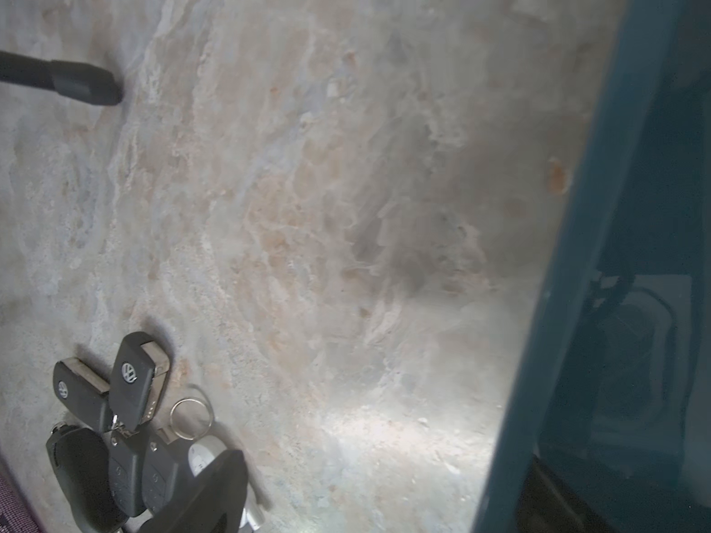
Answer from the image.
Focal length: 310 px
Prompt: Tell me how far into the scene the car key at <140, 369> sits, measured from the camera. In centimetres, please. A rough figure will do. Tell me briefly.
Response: I'd estimate 19 cm.

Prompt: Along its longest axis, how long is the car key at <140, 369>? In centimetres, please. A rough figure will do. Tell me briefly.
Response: I'd guess 6 cm.

